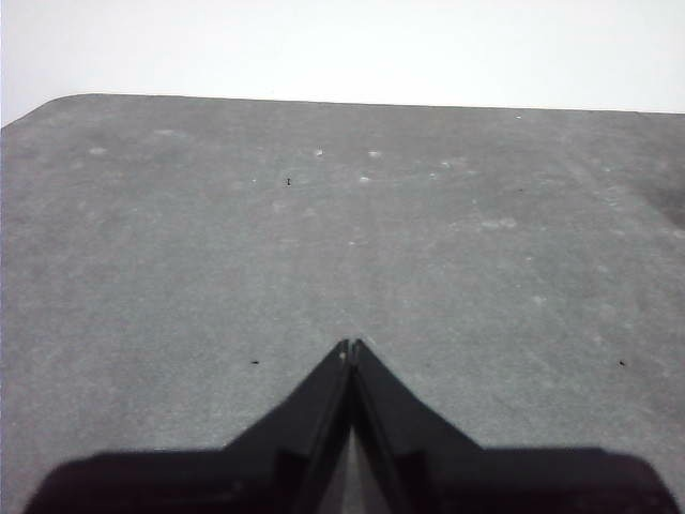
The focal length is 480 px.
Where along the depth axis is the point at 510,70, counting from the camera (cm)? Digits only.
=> 67.9
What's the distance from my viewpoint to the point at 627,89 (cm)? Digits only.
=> 69.9
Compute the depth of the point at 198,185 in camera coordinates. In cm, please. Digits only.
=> 45.4
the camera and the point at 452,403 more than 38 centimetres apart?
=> No.
